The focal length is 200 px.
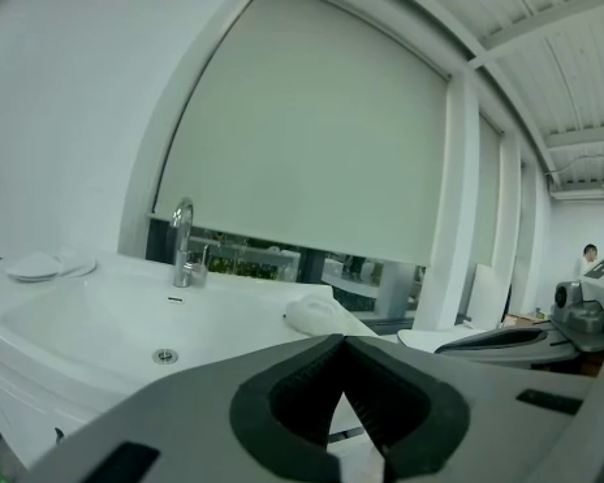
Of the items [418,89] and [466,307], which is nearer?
[418,89]

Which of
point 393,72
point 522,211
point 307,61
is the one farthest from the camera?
point 522,211

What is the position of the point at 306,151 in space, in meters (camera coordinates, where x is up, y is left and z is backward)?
(0.411, -0.012, -0.853)

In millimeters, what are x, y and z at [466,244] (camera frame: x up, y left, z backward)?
(-21, -1069, -1003)

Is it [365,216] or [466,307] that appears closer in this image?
[365,216]

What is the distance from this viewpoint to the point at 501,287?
4.155 feet

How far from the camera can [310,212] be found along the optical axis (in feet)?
2.91

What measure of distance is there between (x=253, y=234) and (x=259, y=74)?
0.75 metres

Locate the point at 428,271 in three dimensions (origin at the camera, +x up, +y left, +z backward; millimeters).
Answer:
(-208, -842, -1128)

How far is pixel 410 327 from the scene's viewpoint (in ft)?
4.45

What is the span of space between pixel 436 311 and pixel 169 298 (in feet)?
4.46

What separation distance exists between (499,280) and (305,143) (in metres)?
2.12

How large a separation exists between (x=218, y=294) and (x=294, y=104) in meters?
0.85

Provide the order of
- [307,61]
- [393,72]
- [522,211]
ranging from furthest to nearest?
1. [522,211]
2. [393,72]
3. [307,61]

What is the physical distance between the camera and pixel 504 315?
4.211 feet

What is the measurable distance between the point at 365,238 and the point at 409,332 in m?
0.52

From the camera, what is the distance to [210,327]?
43.3cm

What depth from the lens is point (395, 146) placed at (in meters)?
0.97

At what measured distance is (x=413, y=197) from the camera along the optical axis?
1034 millimetres

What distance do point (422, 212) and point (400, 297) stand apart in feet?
2.50

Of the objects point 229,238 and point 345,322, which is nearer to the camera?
point 345,322

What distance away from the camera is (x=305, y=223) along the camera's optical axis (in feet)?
2.91

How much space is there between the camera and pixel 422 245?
1088 mm
